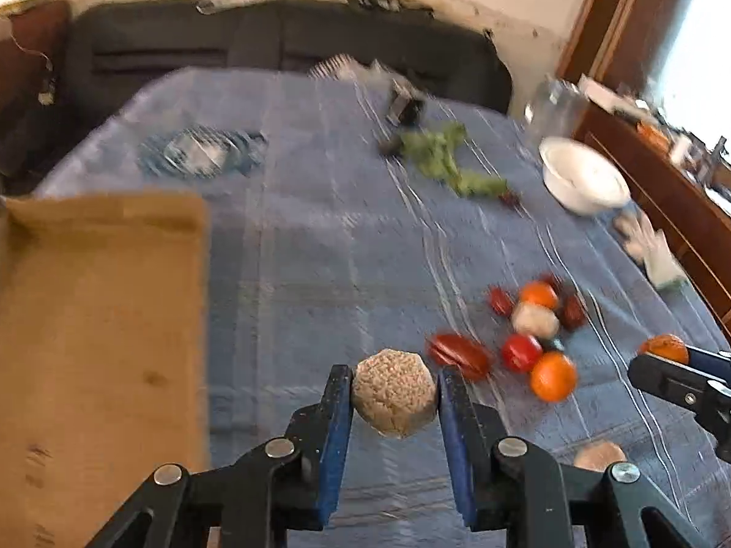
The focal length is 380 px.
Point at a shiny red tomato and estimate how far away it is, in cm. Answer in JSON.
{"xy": [521, 352], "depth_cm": 26.1}
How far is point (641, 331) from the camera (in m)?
0.35
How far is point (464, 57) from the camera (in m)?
1.25
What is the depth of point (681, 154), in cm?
74.1
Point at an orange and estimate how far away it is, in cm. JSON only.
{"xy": [555, 374], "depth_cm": 24.6}
